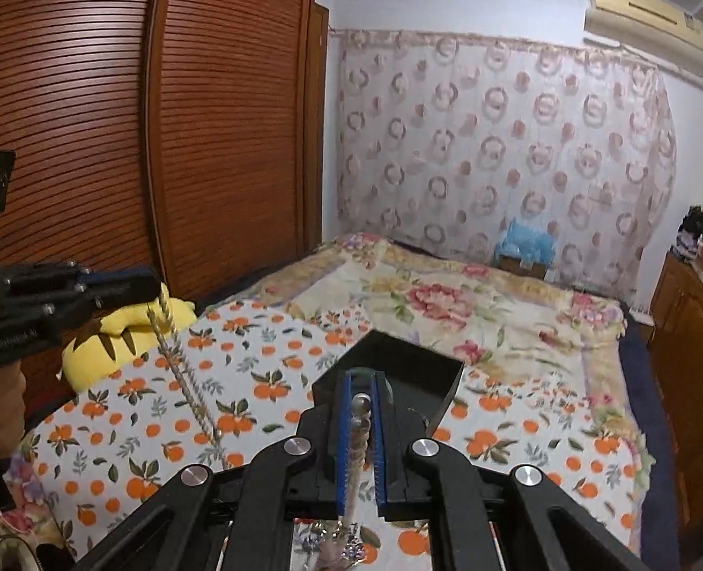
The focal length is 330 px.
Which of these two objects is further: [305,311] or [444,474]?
[305,311]

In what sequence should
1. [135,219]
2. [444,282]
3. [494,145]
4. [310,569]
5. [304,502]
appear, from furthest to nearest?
[494,145] > [444,282] > [135,219] > [310,569] > [304,502]

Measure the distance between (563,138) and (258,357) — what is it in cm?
202.5

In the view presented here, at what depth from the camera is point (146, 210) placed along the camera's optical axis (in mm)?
852

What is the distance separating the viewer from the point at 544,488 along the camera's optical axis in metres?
0.06

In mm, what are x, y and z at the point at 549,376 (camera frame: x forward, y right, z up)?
(705, 502, -225)

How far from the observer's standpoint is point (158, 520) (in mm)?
49

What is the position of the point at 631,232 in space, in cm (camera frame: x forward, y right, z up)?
(144.9, 168.6, 34.6)

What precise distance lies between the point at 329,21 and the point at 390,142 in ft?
3.72

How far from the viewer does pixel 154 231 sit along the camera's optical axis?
886 millimetres

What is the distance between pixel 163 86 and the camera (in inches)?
28.34

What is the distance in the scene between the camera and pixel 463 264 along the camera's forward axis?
1474mm

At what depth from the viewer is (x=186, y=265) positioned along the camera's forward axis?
99.9 centimetres

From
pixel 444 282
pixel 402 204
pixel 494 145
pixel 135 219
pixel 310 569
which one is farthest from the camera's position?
pixel 402 204

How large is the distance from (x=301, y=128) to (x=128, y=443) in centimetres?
133.3

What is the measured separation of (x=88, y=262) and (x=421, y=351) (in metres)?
0.90

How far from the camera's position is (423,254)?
5.107 ft

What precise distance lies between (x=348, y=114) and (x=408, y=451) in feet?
8.00

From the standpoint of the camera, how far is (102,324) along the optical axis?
1.930 ft

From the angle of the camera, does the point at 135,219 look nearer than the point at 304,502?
No

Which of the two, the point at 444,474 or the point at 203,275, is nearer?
the point at 444,474

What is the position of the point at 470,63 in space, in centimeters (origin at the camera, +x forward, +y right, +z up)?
(162.6, 72.6, 140.0)

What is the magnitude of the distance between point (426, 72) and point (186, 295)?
191.1cm
